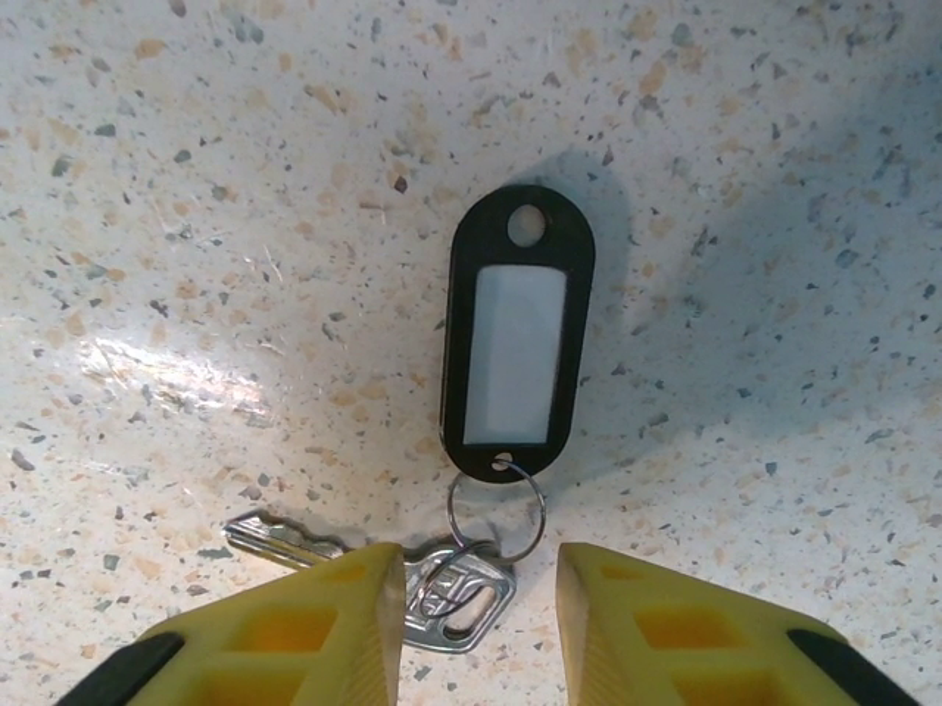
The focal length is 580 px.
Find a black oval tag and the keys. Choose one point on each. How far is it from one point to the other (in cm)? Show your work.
Black oval tag: at (518, 346), depth ≈ 9.4 cm
Keys: at (449, 586), depth ≈ 10.9 cm
Offset across the image ≈ 4.7 cm
Depth offset = 10.9 - 9.4 = 1.5 cm
Straight-line distance = √(offset across the image² + depth offset²) = √(4.7² + 1.5²) = 4.9 cm
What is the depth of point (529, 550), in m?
0.108
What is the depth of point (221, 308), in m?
0.087
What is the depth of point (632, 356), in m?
0.096
